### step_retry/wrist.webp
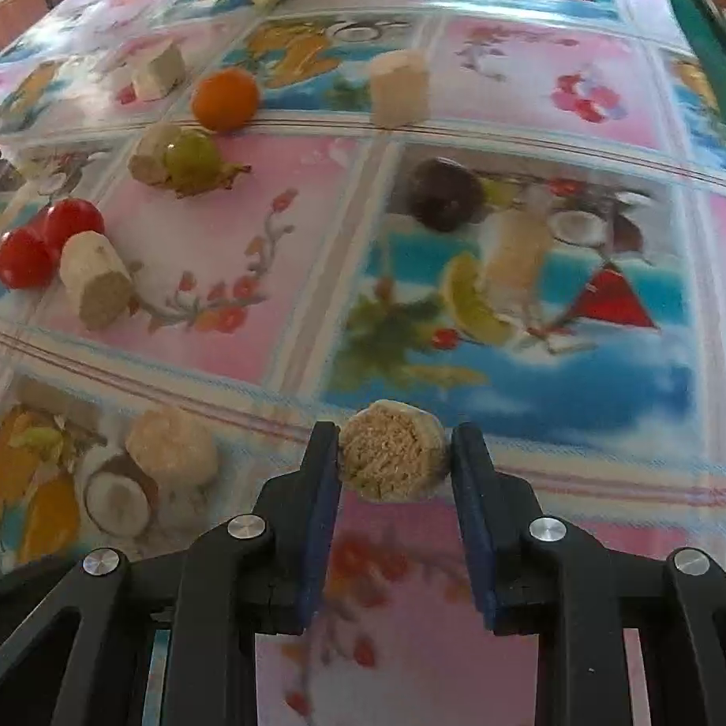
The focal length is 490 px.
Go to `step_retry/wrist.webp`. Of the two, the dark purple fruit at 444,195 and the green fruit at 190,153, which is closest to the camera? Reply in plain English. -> the dark purple fruit
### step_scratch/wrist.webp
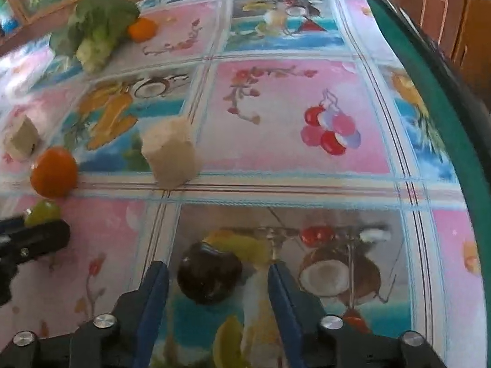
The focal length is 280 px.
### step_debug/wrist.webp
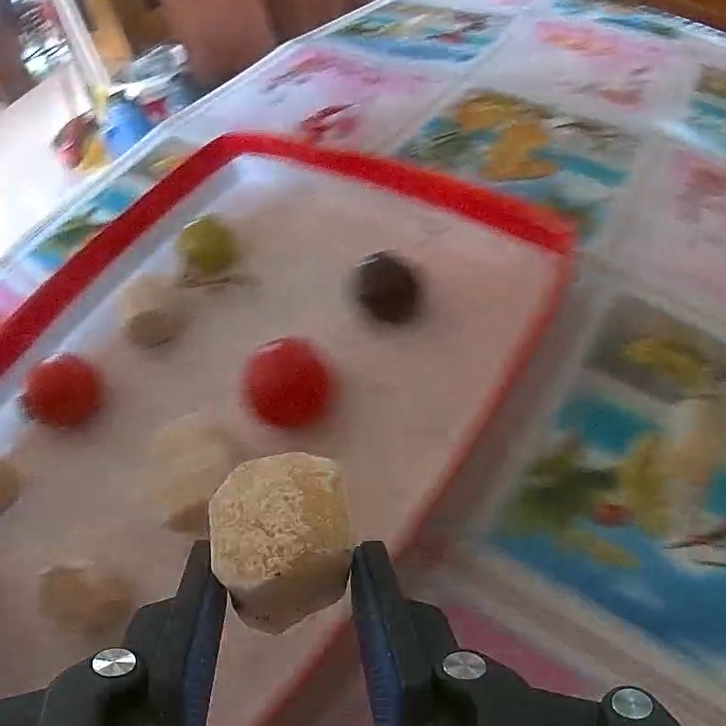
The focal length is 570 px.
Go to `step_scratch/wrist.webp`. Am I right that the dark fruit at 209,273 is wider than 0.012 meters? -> yes
